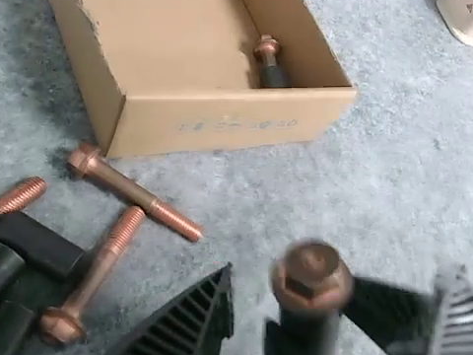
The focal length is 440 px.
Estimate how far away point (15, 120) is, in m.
0.22
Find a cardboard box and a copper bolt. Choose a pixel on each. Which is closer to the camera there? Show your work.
Cardboard box: at (160, 46), depth ≈ 29.0 cm
Copper bolt: at (86, 160), depth ≈ 21.4 cm
Depths: 21.4 < 29.0
Answer: copper bolt
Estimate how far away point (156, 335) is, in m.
0.10
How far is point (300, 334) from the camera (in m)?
0.12
